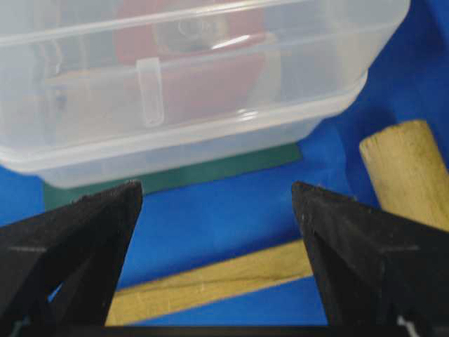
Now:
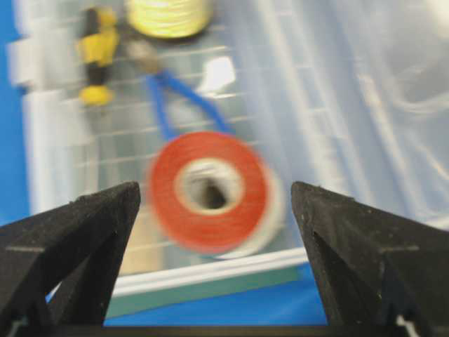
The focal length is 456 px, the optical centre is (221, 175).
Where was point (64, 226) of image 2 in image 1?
on the gripper
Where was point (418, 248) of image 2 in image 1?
on the gripper
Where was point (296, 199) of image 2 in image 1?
on the gripper
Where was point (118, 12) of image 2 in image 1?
out of view
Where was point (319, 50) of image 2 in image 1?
out of view
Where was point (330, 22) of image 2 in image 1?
out of view
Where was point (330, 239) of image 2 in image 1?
on the gripper
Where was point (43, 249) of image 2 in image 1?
on the gripper
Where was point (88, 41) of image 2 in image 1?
out of view
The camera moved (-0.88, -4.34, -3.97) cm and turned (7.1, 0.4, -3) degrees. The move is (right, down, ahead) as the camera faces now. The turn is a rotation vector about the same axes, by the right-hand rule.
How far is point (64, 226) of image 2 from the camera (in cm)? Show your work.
Match in image 1: it moves with the camera, so can't triangulate
Estimated depth ≈ 10.6 cm
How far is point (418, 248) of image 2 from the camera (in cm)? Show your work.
Match in image 1: it moves with the camera, so can't triangulate
Estimated depth ≈ 8.8 cm
